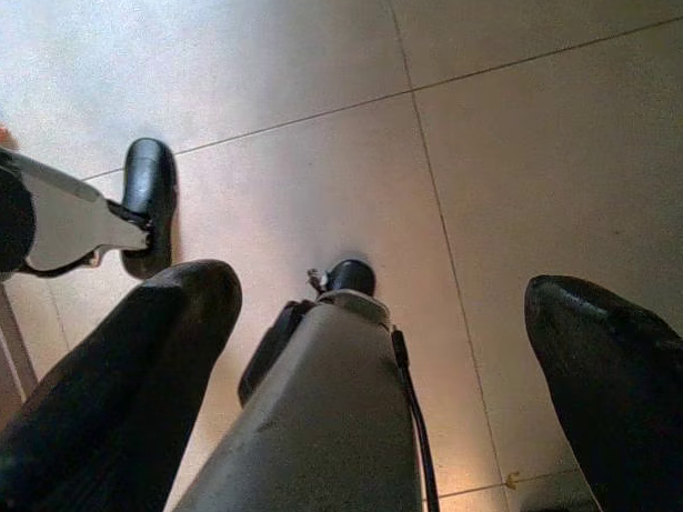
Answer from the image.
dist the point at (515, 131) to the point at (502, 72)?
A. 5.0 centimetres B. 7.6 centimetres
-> B.
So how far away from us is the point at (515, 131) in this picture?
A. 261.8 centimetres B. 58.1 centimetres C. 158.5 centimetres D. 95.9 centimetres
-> B.
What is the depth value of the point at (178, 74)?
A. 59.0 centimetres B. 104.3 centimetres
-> A.
